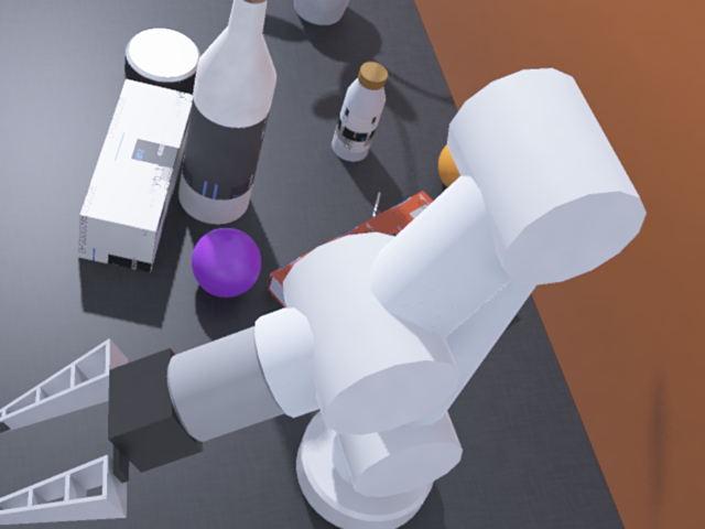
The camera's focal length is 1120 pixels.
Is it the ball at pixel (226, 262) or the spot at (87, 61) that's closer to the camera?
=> The ball at pixel (226, 262)
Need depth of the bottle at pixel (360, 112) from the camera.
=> Approximately 1.231 m
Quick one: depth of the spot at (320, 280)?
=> Approximately 0.759 m
